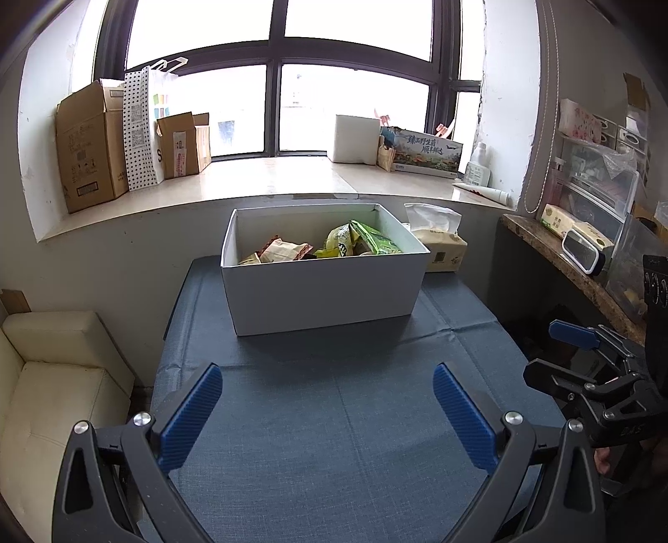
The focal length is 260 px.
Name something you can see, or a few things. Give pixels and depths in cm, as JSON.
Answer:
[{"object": "snacks", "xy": [334, 247], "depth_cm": 44.2}, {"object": "white box", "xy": [322, 293], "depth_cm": 34.2}, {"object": "bench", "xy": [334, 418], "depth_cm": 26.8}]

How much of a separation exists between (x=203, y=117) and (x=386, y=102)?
754 mm

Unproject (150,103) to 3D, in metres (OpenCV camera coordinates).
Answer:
(-0.521, -0.539, 0.454)

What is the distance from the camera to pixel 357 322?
1.302 feet

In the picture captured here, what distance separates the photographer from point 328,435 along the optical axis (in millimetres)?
250

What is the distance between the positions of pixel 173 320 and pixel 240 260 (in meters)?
0.18

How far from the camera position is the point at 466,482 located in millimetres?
195

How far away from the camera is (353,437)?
25.0cm

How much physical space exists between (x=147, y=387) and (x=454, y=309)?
3.480ft

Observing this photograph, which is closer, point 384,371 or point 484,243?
point 384,371

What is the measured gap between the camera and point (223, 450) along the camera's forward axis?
0.728 feet

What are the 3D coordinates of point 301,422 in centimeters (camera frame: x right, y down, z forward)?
(-3.2, 15.0, 26.2)

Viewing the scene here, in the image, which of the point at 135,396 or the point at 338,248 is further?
the point at 135,396

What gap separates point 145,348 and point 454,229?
3.042ft

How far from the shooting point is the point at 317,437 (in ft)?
0.81

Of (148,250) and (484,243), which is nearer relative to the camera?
(148,250)

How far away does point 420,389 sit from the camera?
30.3 centimetres

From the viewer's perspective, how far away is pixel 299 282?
32.2 cm
